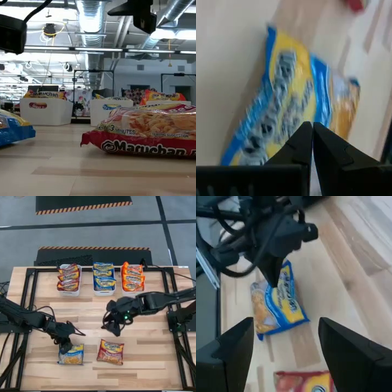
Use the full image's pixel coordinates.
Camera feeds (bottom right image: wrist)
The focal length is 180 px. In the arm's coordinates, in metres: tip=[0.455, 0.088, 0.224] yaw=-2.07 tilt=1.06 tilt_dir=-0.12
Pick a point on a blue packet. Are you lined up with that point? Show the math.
Blue packet: at (276, 307)
Where the gripper would land, going straight down: (359, 374)
Gap right in the picture ≈ -0.115 m
Gap up in the picture ≈ 0.132 m
Picture right, in the arm's axes = (cos(yaw), sin(yaw)) = (cos(-2.07), sin(-2.07)) = (-0.479, -0.878)
Picture up, in the arm's axes = (-sin(yaw), cos(yaw)) = (0.878, -0.479)
Move = gap right × picture right + gap up × picture up = -0.115 × (-0.479, -0.878) + 0.132 × (0.878, -0.479) = (0.171, 0.038) m
Goal = tip + move = (0.455, 0.088) + (0.171, 0.038) = (0.626, 0.126) m
Distance to move = √(0.171² + 0.038²) = 0.175 m
Lined up (within 0.02 m)? 0.175 ≥ 0.02, so no
